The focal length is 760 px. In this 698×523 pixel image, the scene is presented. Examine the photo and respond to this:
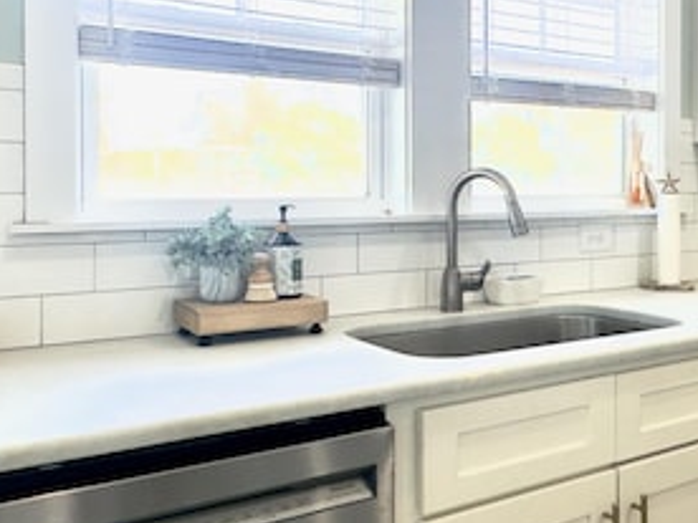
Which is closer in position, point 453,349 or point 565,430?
point 565,430

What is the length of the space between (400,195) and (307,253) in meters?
0.30

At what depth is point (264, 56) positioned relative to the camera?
1795 millimetres

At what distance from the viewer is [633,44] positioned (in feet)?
7.72

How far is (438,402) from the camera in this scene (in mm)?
1343

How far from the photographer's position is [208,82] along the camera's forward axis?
1.79 meters

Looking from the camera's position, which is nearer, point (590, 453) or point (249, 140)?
point (590, 453)

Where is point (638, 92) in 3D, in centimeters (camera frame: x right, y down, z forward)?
(96, -56, 237)

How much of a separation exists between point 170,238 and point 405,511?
77cm

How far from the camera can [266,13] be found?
1797 millimetres

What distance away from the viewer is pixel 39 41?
1563mm

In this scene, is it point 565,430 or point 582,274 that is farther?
point 582,274

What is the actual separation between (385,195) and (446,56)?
407 mm

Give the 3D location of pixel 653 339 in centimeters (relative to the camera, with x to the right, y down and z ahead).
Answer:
(64, 16, 155)

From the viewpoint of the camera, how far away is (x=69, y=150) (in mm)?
1605

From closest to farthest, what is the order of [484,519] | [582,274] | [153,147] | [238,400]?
[238,400] < [484,519] < [153,147] < [582,274]

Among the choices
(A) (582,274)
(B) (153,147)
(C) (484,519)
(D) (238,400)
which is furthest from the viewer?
(A) (582,274)

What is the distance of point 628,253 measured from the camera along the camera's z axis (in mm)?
2338

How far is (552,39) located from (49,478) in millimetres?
1783

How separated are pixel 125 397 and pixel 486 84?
4.37ft

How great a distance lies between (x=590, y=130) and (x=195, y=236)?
4.44ft

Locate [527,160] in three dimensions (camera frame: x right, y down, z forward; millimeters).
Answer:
(543, -307, 2225)

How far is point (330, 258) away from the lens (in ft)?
6.18
